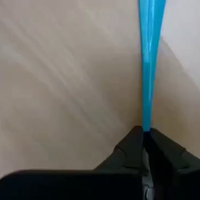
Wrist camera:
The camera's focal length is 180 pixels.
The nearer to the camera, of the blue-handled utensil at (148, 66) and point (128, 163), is point (128, 163).
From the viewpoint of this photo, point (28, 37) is 110 millimetres away.
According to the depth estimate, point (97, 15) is 101 millimetres from the camera.
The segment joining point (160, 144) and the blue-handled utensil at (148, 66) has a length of 43 millimetres.
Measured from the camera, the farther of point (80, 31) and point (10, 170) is point (10, 170).
